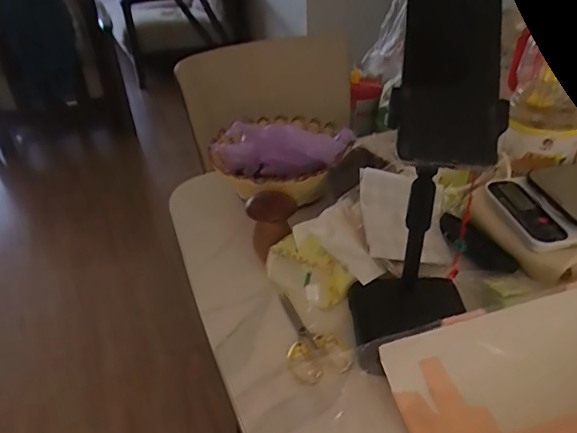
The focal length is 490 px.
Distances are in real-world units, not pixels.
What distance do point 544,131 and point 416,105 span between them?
0.382 metres

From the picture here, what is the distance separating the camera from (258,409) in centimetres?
44.4

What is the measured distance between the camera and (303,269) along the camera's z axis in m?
0.549

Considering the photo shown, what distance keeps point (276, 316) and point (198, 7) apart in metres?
1.637

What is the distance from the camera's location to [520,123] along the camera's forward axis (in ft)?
2.180

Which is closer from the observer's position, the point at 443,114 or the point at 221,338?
the point at 443,114

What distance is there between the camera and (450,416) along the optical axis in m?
0.404

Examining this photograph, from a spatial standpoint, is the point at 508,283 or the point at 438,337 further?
the point at 508,283

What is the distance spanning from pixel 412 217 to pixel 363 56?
3.315 feet

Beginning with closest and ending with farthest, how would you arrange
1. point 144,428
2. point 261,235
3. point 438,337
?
point 438,337 < point 261,235 < point 144,428

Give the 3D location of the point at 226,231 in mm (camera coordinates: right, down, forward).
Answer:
(-85, 21, 671)

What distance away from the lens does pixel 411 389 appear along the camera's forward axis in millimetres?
423

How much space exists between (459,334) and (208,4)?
1.739 m

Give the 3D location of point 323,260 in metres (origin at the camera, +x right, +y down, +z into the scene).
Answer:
(0.038, 0.048, 0.528)

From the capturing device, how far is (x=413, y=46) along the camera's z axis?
1.259 ft

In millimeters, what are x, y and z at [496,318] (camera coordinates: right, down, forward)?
(202, 99, 465)

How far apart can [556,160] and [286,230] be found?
39.5cm

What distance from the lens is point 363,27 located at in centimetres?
132.5

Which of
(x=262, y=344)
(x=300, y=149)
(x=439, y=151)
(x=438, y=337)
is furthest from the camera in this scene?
(x=300, y=149)

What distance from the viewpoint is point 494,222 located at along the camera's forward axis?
0.592 meters

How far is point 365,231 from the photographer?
0.555 metres

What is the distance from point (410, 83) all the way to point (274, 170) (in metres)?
0.325

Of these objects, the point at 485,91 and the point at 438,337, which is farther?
the point at 438,337
